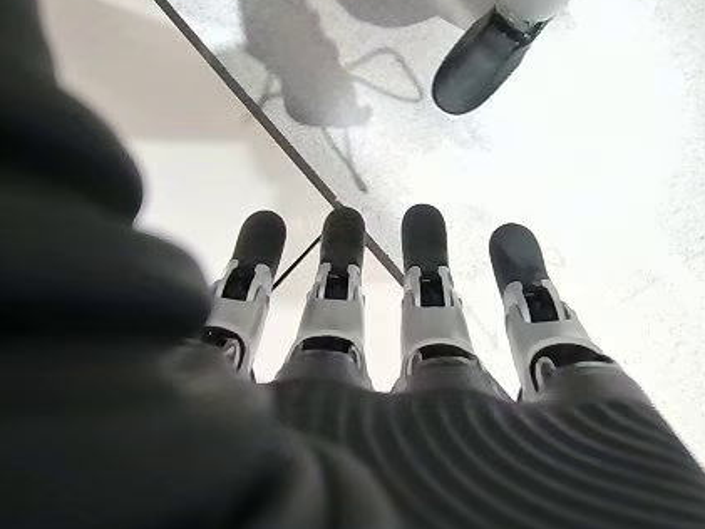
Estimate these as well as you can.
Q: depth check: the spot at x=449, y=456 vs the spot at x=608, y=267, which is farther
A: the spot at x=608, y=267
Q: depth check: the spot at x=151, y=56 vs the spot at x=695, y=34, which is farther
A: the spot at x=695, y=34
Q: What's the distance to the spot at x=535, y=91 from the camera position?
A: approximately 532mm
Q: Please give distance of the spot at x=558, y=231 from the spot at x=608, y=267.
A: approximately 69mm
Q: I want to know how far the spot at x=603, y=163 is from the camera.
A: approximately 542mm
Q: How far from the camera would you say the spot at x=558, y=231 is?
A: approximately 570mm
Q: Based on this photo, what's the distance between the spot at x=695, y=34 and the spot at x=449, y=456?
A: approximately 599mm
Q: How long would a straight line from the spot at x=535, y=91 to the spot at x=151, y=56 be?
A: approximately 390mm
